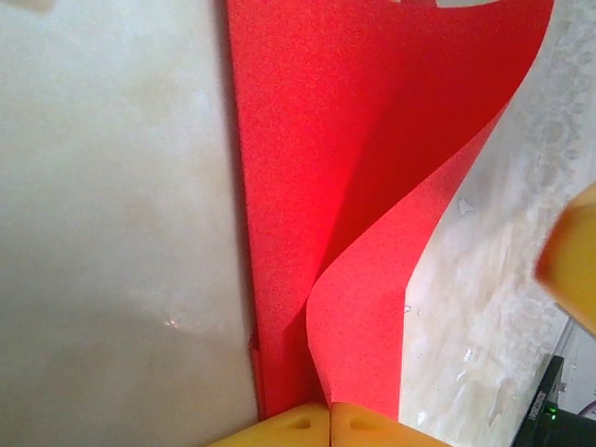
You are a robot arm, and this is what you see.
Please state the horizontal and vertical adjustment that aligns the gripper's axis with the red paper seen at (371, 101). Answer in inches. 0.3 inches to the right, then 2.5 inches up.
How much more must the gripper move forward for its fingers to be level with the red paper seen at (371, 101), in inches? Around 1.0 inches.
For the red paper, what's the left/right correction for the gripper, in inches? 0.3 inches to the right.
